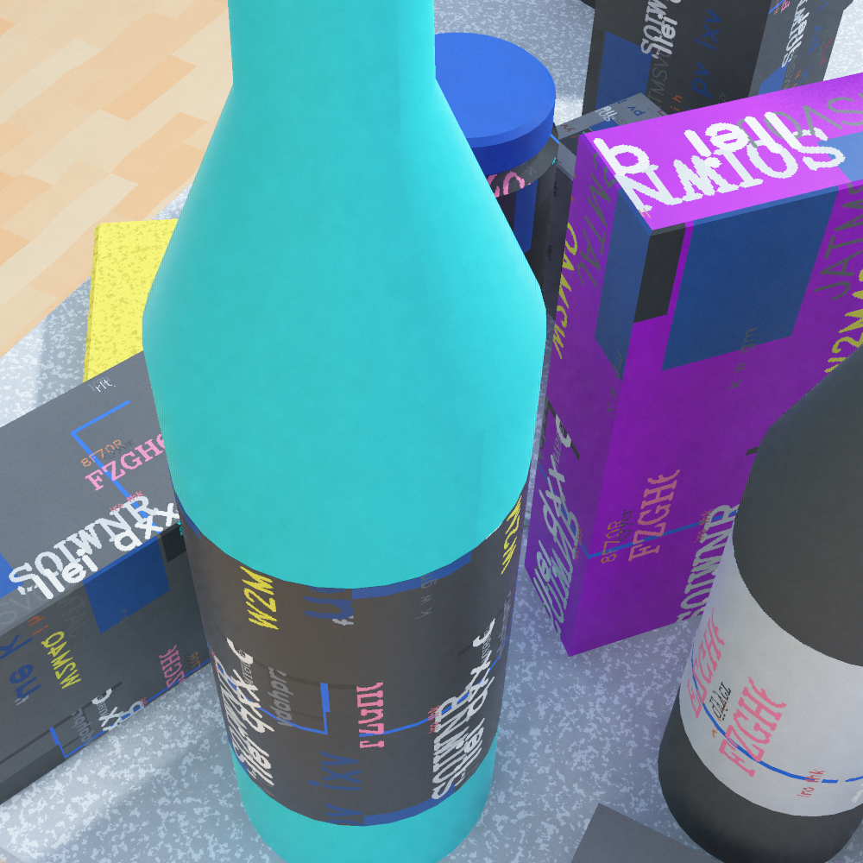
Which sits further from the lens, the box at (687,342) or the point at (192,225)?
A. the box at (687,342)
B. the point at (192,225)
A.
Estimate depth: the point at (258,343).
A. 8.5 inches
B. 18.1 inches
A.
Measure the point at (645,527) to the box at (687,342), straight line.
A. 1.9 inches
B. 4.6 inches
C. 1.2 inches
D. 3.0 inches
D.
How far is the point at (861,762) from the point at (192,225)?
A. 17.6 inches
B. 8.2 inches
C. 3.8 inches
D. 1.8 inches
B.
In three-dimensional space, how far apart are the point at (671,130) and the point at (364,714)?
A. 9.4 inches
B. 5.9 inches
B.
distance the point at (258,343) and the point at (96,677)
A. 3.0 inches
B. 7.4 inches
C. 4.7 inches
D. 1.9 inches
B.
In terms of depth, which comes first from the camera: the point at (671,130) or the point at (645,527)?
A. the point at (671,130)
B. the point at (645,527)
A.
